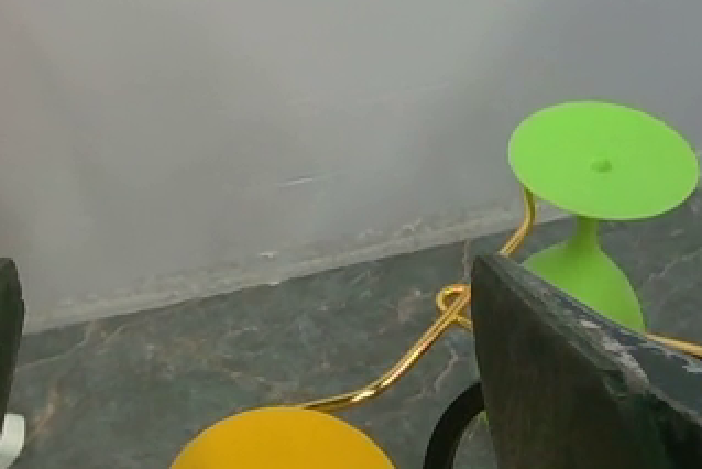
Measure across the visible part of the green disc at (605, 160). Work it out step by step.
True size ≈ 8.1 cm
Edges: (509, 160), (696, 160)
Size in the image = 696 − 509 = 187 px
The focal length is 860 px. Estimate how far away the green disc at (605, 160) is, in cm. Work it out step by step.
Distance from the camera = focal length × true size ÷ size in the image = 860 × 8.1 ÷ 187 = 37.3 cm
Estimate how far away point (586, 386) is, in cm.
9.6
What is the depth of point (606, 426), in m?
0.091
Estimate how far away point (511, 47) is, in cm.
60.7
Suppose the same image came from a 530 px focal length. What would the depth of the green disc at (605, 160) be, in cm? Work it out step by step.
Distance from the camera = focal length × true size ÷ size in the image = 530 × 8.1 ÷ 187 = 23.0 cm
